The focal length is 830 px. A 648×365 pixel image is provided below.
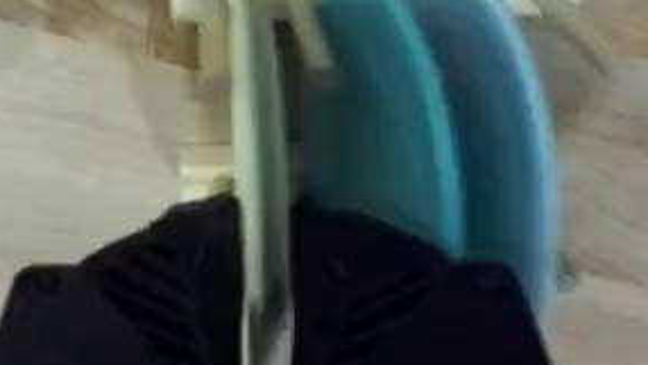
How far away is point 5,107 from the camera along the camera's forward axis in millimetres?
273

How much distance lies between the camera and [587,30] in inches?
10.56

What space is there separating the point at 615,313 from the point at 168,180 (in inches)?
7.66

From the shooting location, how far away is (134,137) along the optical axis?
28.5 centimetres

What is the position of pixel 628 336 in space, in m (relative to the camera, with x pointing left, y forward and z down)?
(-0.128, 0.365, 0.065)

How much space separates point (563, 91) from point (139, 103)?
147 mm

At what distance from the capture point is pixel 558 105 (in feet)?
0.980

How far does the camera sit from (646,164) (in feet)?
1.041

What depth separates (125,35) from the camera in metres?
0.265

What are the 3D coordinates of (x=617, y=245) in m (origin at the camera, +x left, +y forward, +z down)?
(-0.114, 0.337, 0.025)

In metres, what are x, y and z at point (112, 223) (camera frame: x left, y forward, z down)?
(0.079, 0.303, 0.015)

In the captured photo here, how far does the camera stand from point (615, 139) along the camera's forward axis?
30.9 cm

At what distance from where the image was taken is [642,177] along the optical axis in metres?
0.320

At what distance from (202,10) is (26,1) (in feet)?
0.188

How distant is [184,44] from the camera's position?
269 mm
